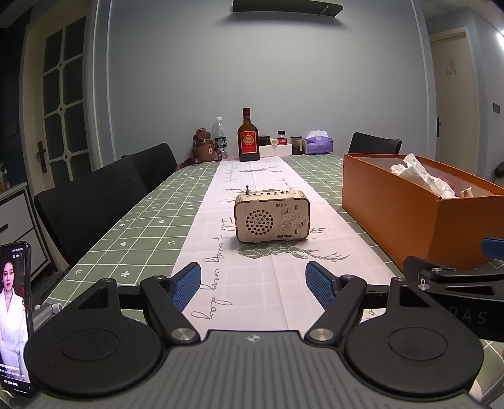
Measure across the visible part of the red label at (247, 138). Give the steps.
Real size: about 10.6 cm
Endpoints: (247, 130), (248, 153)
Size in pixels = sqrt((248 - 247)^2 + (153 - 130)^2) = 23 px
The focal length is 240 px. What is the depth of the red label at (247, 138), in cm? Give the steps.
Distance = focal length * real size / size in pixels = 240 * 10.6 / 23 = 110.6 cm
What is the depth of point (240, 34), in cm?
102.2
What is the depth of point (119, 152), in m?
1.206
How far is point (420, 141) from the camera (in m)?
1.276
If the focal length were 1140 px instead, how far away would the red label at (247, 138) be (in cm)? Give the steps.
Distance = focal length * real size / size in pixels = 1140 * 10.6 / 23 = 525.4 cm
